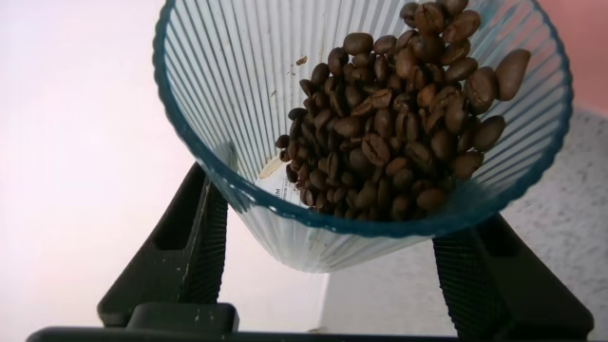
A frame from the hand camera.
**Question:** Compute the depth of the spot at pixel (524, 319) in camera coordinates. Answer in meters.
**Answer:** 0.066 meters.

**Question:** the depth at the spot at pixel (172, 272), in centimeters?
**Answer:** 7.2 centimeters.

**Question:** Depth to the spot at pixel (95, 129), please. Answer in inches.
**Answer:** 16.0 inches.

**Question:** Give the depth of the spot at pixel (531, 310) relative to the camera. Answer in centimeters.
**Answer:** 6.7 centimeters.

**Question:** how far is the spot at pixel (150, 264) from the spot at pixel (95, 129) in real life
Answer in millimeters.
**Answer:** 413 millimeters.

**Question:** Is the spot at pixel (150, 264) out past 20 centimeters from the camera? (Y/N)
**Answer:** N.

